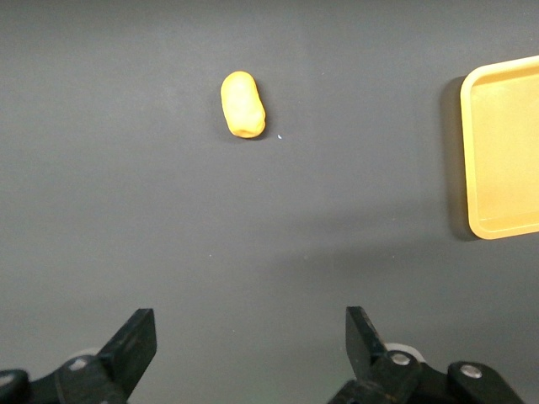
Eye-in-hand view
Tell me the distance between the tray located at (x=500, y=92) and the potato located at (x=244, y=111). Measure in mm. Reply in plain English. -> The estimated distance from the potato located at (x=244, y=111) to the tray located at (x=500, y=92) is 390 mm.
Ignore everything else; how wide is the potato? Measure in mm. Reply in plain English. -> A gripper closing on the potato needs an opening of about 54 mm.
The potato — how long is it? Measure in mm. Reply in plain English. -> The overall length of the potato works out to 95 mm.
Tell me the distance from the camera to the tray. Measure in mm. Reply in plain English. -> Relative to the camera, the tray sits at a depth of 492 mm.
